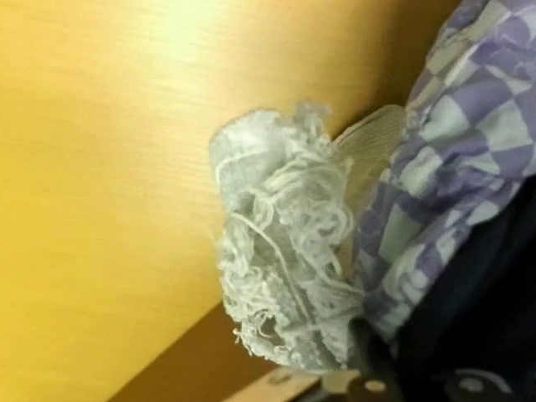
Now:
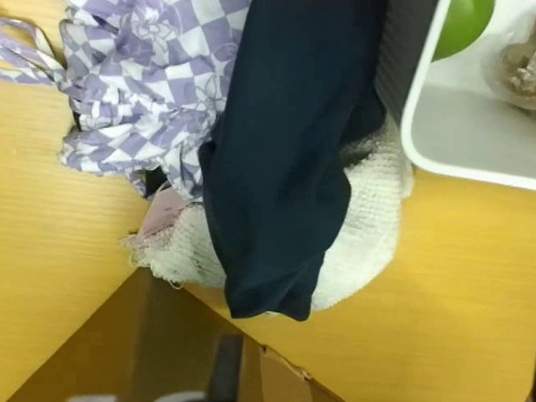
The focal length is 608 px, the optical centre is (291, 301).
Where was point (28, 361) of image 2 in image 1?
[192, 318]
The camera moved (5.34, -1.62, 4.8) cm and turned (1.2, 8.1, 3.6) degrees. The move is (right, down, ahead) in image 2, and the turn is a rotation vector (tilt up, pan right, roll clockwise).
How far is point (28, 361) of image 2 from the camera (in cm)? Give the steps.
Match in image 1: (192, 318)
Lens distortion: small
Corrected for the turn = (192, 318) rotated by (-1.2, -8.1, -3.6) degrees = (103, 341)
Shift in x = 103 - 28 = 75 px
Pixels from centre = 103 - 291 = -188 px
Depth = (focal length * move right - pixels from centre * move ahead) / shift = (608 * 5.34 - (-188) * 4.8) / 75 = (3246.72 - (-902.4)) / 75 = 4149.12 / 75 = 55.3 cm
